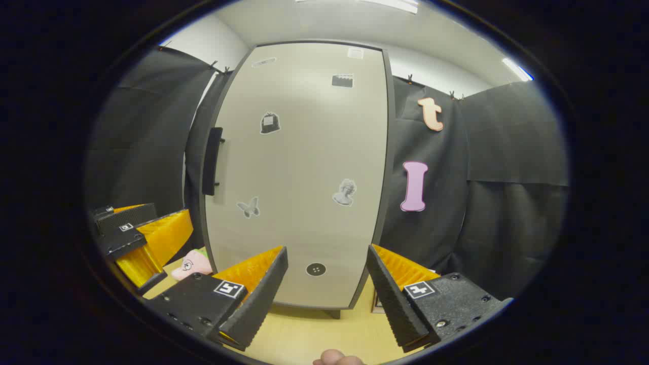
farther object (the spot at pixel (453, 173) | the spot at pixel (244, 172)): The spot at pixel (453, 173)
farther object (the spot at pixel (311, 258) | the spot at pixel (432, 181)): The spot at pixel (432, 181)
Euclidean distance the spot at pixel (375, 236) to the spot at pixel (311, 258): 136 mm
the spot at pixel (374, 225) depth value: 294 mm
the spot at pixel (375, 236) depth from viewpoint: 297 mm
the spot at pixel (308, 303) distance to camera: 311 mm
